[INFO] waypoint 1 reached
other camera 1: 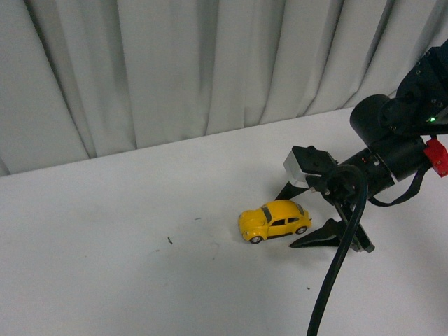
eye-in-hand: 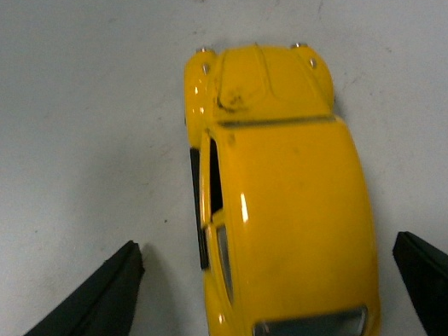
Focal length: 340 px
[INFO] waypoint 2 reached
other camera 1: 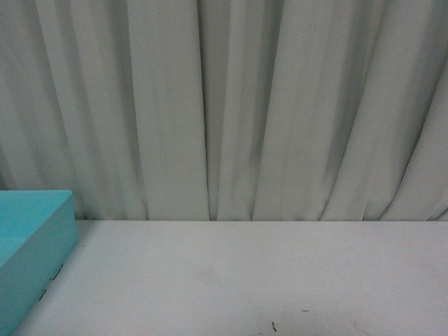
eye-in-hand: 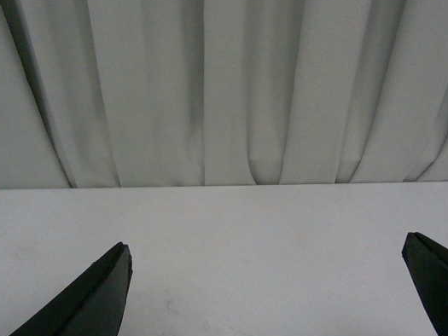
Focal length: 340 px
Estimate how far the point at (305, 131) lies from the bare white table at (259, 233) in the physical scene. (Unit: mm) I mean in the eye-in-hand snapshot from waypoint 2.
163 mm
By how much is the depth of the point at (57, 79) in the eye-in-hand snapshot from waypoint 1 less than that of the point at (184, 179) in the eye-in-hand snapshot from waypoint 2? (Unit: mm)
456 mm
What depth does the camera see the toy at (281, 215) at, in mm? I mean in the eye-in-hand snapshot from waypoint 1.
73 mm
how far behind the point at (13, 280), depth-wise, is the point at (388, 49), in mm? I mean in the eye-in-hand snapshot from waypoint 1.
38 mm
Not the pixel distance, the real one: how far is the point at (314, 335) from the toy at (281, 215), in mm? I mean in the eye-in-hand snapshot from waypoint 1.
26 mm
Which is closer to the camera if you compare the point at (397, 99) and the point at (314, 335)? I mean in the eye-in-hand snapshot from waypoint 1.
the point at (314, 335)
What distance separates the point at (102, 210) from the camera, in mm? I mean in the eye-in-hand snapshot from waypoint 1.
104 mm
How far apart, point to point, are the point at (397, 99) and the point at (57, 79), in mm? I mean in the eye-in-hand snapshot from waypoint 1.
124 mm
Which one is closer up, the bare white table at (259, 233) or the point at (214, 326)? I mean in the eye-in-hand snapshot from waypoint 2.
the point at (214, 326)
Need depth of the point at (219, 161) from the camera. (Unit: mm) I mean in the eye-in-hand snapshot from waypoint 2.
535 mm
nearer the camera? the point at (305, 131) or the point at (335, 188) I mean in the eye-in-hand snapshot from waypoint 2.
the point at (305, 131)
